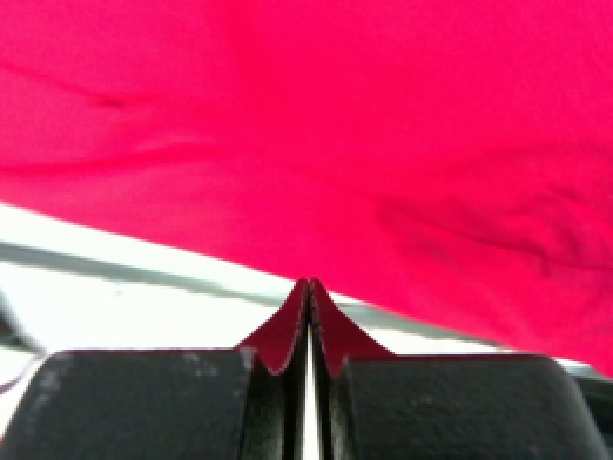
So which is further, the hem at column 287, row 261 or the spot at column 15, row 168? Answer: spot at column 15, row 168
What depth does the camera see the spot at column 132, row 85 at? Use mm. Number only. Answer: 184
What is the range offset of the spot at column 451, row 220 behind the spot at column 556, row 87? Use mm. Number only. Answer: 35
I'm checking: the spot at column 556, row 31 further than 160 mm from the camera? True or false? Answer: False
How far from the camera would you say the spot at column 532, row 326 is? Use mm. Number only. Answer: 173
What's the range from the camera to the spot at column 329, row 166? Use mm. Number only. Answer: 171
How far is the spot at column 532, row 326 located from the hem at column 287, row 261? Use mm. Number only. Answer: 124
